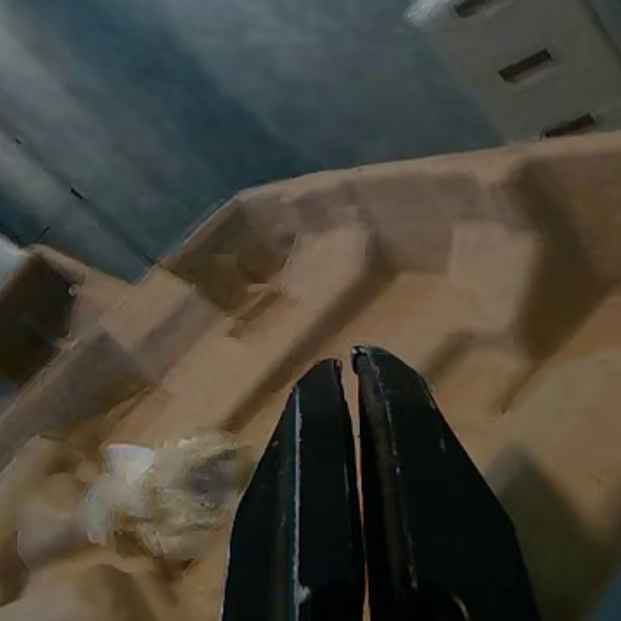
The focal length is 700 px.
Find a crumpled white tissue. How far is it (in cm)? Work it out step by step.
Location: (154, 493)
Edge pixels: (152, 554), (177, 441)
Apparent span = √((177 − 152)² + (554 − 441)²) = 116 px
Actual span ≈ 3.3 cm
Distance = focal length × actual span / apparent span = 700 × 3.3 / 116 = 19.9 cm
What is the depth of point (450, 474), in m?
0.077
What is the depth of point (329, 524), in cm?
7.2
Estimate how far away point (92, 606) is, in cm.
16.9
